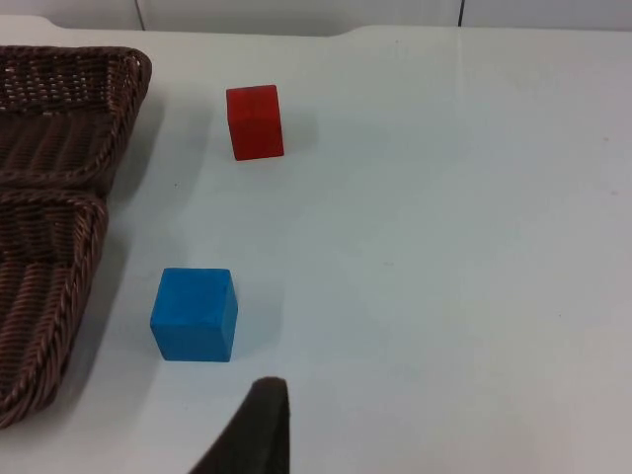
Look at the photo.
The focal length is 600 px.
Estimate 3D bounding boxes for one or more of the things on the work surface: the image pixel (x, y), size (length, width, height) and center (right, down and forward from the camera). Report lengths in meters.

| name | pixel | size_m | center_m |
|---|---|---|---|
| blue cube | [195, 312] | [0.052, 0.049, 0.048] | [-0.084, 0.059, 0.435] |

